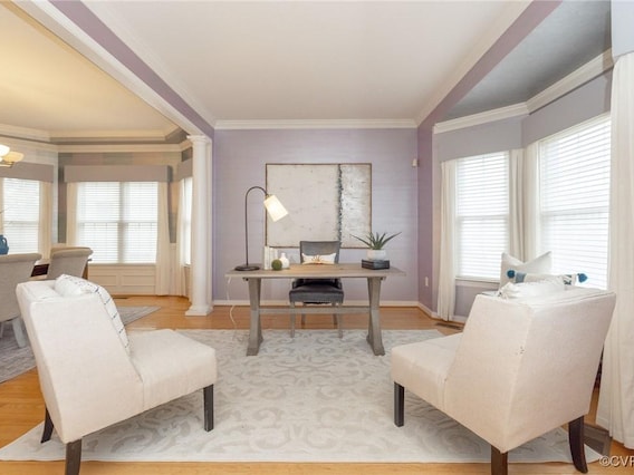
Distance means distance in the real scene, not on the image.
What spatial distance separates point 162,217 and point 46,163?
2.20m

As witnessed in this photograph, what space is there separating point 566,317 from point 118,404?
1.86 metres

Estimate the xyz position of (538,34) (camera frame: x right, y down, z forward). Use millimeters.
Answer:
(1528, -1408, 2104)

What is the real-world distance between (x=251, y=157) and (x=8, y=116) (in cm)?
364

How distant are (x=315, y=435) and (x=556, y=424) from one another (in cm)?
111

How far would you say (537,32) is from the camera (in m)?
2.09

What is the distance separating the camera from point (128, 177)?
512cm

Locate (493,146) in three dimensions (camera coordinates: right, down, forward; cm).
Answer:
(204, -105, 352)

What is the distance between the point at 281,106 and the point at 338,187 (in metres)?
1.37

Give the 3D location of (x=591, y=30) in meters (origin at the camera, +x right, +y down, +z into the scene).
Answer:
(1.89, -1.43, 2.11)

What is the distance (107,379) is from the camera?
1261 mm

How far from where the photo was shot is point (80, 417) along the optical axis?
3.97 ft

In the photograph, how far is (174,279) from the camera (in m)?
5.17

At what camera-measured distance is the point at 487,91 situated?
2.99 metres

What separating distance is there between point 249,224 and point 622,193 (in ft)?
12.8

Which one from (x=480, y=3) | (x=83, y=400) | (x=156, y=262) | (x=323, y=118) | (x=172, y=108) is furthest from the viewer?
(x=156, y=262)

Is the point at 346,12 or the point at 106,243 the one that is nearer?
the point at 346,12

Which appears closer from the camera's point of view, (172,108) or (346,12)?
(346,12)

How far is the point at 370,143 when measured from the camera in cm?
451

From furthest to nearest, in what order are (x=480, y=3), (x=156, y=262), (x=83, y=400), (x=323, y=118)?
(x=156, y=262) > (x=323, y=118) > (x=480, y=3) > (x=83, y=400)

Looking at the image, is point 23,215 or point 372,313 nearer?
point 372,313

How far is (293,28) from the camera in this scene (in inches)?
95.8

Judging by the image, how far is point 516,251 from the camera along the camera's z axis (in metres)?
3.37
